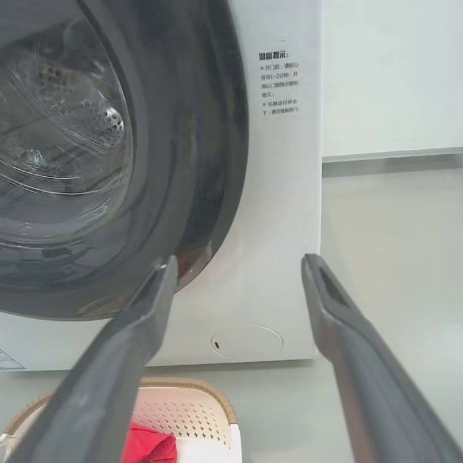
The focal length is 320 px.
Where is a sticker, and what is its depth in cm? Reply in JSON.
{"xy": [280, 74], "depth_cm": 25.1}
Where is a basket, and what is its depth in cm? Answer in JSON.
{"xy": [182, 407], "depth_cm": 43.9}
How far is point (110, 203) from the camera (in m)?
0.34
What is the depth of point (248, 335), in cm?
48.5
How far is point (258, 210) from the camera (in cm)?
33.4
